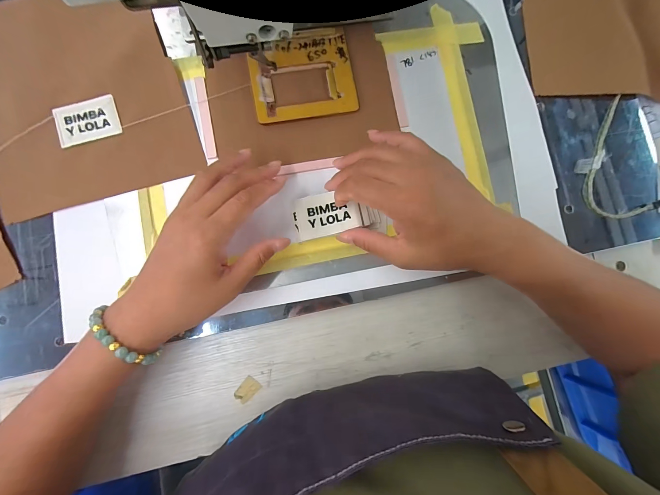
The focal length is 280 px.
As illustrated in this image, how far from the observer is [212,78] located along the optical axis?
0.290 metres

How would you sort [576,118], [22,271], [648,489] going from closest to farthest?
1. [648,489]
2. [22,271]
3. [576,118]

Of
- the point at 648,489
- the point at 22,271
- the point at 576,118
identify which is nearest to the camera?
the point at 648,489

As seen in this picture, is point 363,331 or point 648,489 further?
point 363,331

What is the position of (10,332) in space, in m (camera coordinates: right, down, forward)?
(-0.286, 0.077, 0.251)

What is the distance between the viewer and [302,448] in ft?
0.580

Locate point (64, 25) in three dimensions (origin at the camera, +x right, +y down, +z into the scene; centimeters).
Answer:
(-28.0, -23.4, 29.5)

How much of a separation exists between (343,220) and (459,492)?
0.201 meters

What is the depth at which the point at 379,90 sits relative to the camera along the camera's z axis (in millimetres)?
302

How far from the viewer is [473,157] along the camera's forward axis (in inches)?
11.95

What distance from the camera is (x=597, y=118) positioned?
31.9cm

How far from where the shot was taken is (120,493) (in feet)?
1.312

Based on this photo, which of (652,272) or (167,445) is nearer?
(167,445)

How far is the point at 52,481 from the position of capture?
211mm

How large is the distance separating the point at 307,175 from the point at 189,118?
13.2 cm

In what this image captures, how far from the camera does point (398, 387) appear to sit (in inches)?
8.72

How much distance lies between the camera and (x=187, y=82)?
0.290 meters

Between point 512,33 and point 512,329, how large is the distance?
33.8 centimetres

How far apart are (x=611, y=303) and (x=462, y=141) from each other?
197 mm

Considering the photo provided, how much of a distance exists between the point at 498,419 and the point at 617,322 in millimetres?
145

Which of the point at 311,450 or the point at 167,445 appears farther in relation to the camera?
the point at 167,445

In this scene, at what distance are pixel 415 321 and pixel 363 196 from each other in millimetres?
163

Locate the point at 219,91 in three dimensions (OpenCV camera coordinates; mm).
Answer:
(-114, -161, 289)
